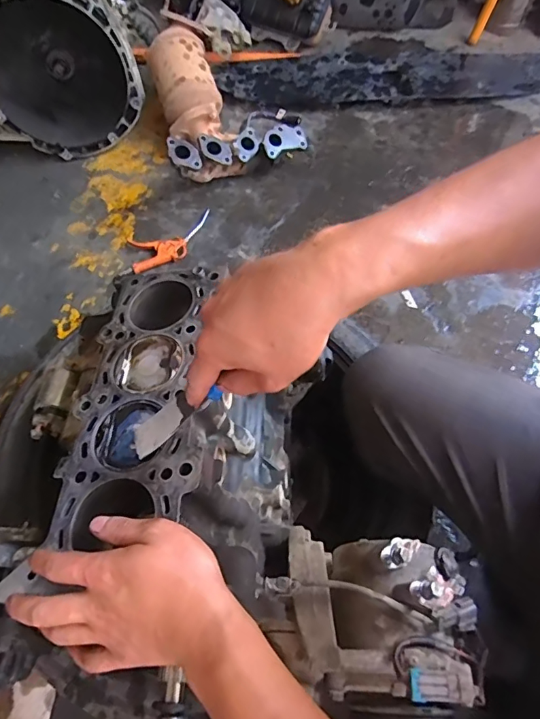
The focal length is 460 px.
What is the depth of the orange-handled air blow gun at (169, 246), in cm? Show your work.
Edge pixels: (127, 243), (209, 210)
Real size ≈ 19.1 cm
Apparent size = √((209 - 127)² + (243 - 210)²) = 88 px
Distance from the camera = focal length × real size / apparent size = 460 × 19.1 / 88 = 99.8 cm
